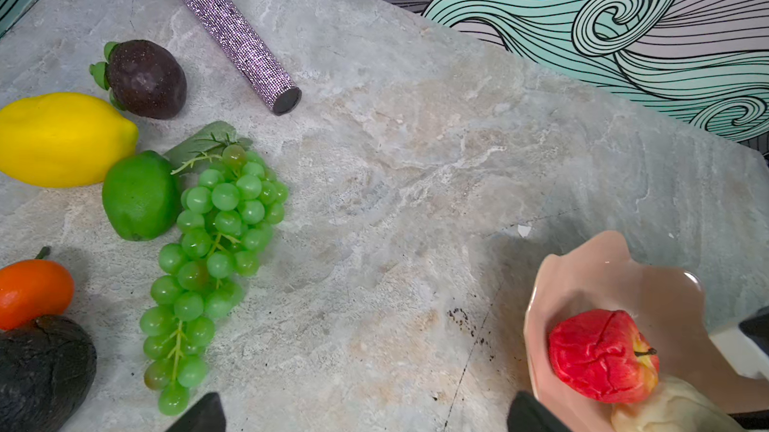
The way the apple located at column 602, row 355 must go, vertically in the frame, to land at the yellow wrinkled fruit located at column 57, row 139 is up.
from the camera's view, the apple is, relative to the yellow wrinkled fruit located at column 57, row 139, on the right.
